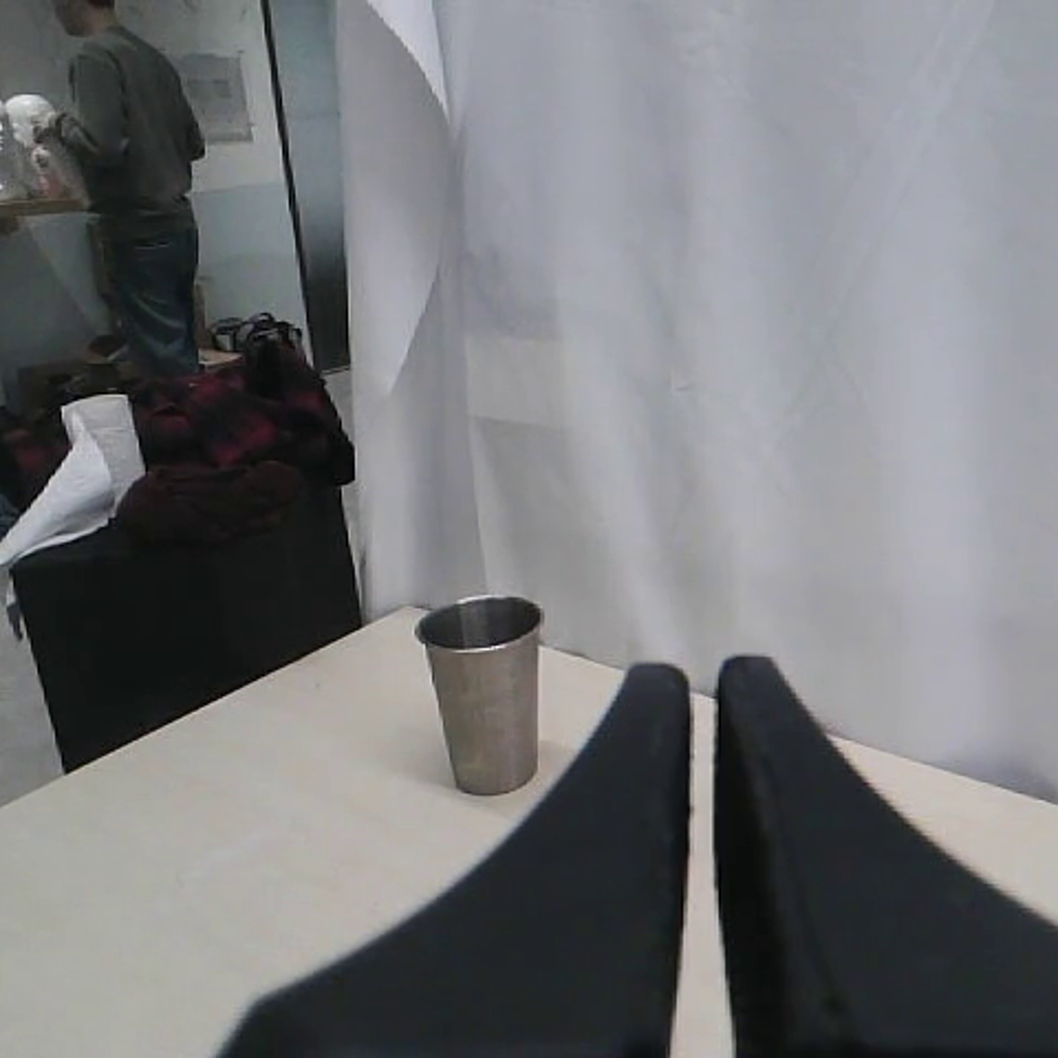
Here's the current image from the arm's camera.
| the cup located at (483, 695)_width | 7 centimeters. |
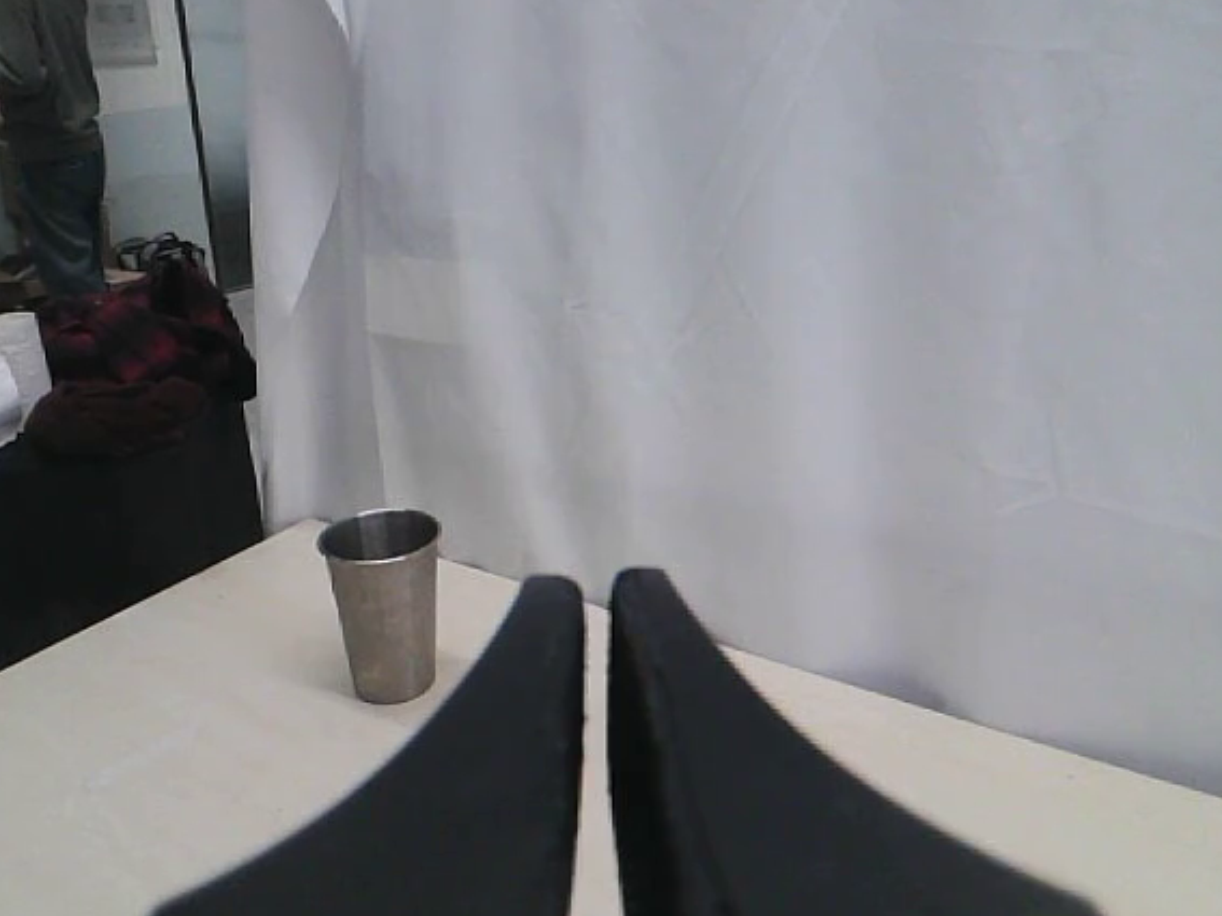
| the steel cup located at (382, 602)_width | 7 centimeters. |
